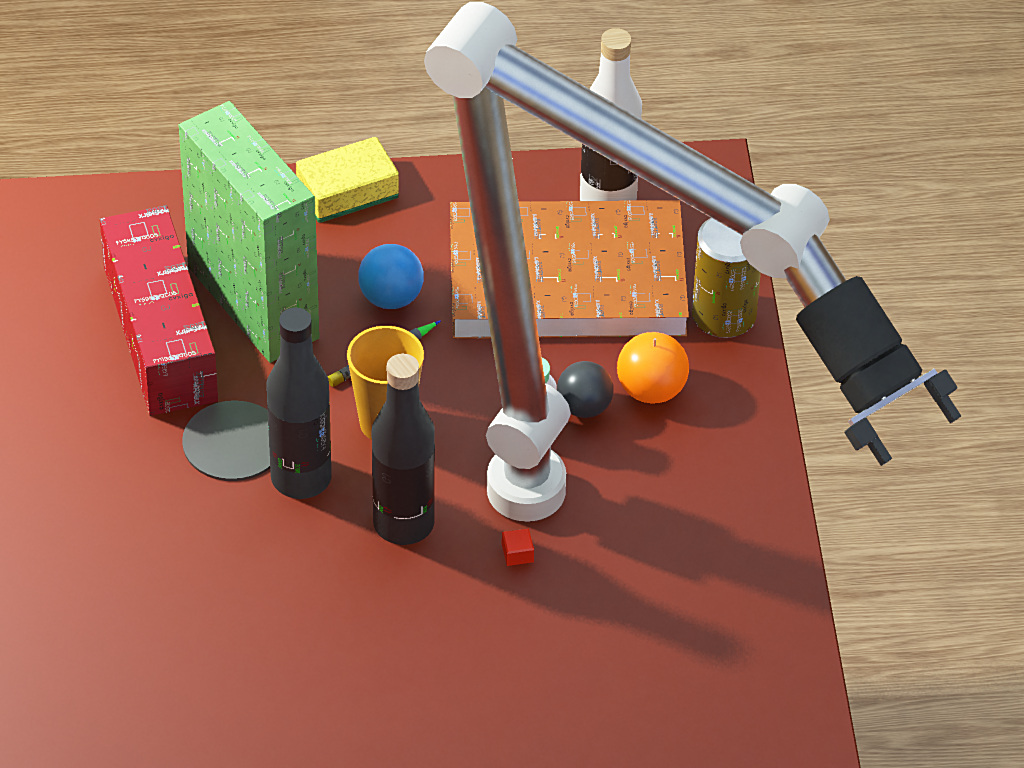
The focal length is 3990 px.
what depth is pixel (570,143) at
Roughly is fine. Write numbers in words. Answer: Five hundred fifty centimetres.
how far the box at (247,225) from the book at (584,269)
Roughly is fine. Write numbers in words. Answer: Thirty-eight centimetres.
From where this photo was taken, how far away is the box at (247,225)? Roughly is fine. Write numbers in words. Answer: Three hundred ninety-one centimetres.
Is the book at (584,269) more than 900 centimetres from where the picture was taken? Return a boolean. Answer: False
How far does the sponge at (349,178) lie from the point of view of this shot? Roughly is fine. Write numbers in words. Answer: Four hundred fifteen centimetres.
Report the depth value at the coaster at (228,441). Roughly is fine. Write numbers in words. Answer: Three hundred ninety-six centimetres.
